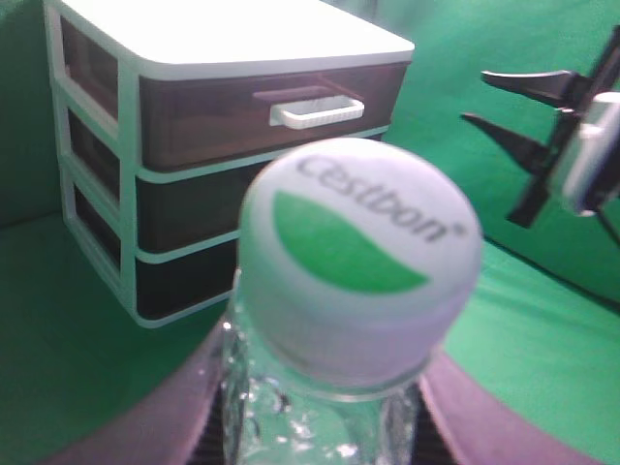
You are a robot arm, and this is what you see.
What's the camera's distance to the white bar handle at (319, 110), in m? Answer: 0.492
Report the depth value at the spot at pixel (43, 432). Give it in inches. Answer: 16.1
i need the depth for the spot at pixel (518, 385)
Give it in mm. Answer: 554
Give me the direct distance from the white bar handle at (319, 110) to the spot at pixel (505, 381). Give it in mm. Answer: 373
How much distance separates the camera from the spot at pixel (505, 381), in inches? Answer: 21.8
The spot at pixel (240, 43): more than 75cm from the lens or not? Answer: no
